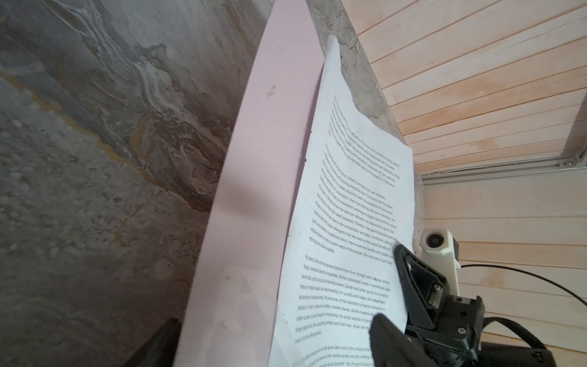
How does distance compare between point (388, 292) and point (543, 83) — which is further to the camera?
point (543, 83)

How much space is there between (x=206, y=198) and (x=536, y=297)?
3.054ft

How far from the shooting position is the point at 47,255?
0.268ft

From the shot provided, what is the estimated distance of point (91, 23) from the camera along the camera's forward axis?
10.3cm

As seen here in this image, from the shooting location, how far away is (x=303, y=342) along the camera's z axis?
162mm

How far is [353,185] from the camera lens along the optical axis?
0.226 meters

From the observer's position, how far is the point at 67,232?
87 mm

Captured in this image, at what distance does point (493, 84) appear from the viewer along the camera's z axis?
536 millimetres

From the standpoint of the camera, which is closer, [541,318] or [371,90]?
[371,90]

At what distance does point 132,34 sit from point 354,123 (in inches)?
7.31

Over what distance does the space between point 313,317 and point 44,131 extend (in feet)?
0.599

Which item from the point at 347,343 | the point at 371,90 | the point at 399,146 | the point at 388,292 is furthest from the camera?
the point at 371,90

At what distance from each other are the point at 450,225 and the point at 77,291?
97.6 centimetres

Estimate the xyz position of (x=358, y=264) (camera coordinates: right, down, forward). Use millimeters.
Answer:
(61, 72, 222)

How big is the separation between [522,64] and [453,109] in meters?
0.132

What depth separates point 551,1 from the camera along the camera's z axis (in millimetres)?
398

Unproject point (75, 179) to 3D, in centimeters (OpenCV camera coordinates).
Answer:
(-9.2, -0.2, 9.1)

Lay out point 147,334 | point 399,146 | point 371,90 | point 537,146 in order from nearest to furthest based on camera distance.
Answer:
point 147,334
point 399,146
point 371,90
point 537,146

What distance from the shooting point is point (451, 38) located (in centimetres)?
45.2

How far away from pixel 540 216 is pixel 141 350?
1.001 m

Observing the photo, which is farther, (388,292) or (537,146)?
(537,146)

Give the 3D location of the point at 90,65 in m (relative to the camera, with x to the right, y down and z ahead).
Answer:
(-0.091, -0.049, 0.101)

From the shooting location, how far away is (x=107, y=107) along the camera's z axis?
0.342 ft
